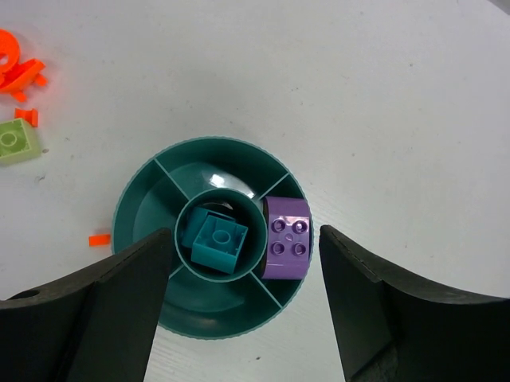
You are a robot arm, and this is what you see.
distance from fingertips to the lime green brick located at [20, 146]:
10 inches
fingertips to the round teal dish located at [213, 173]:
7 inches
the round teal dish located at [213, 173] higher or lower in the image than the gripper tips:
higher
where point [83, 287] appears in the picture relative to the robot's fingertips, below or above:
below
